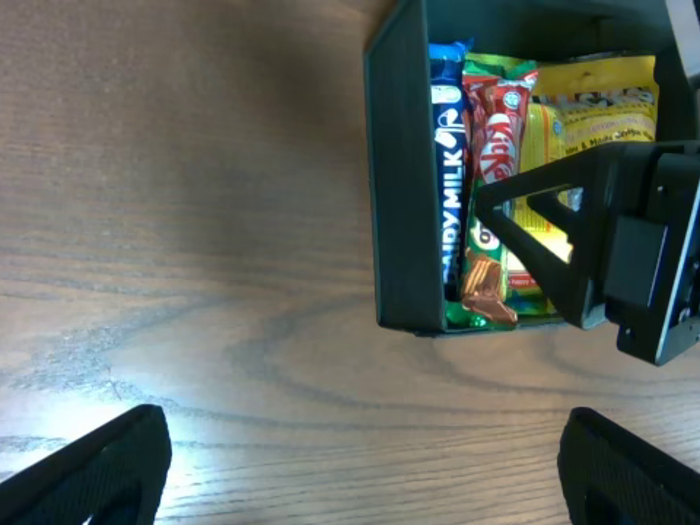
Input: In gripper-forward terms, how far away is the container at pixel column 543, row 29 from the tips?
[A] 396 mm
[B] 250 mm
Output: [B] 250 mm
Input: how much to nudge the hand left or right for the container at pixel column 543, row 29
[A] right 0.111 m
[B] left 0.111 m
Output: [A] right 0.111 m
